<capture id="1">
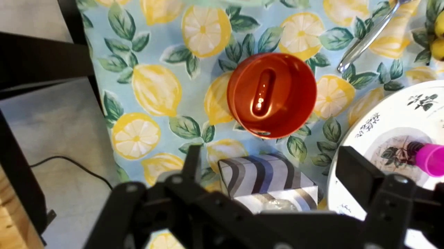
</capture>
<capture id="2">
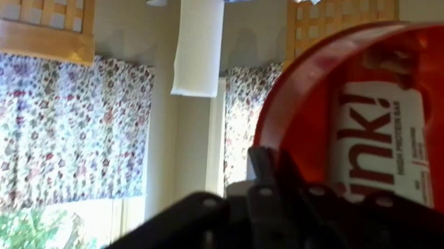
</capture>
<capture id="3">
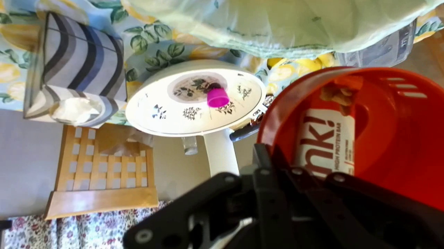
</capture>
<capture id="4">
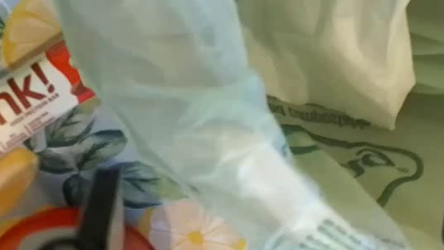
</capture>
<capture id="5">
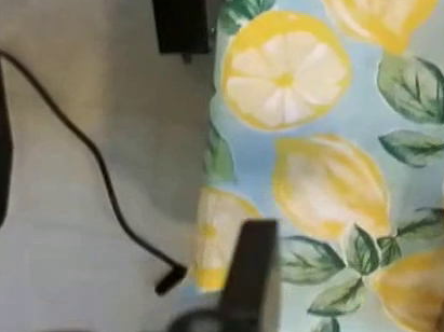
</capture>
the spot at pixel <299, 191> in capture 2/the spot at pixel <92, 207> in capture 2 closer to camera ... the spot at pixel <299, 191> in capture 2
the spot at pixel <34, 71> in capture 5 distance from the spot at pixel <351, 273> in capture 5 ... 926 mm
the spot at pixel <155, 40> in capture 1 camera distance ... 375 mm
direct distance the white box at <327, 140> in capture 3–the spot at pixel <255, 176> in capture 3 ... 76 mm
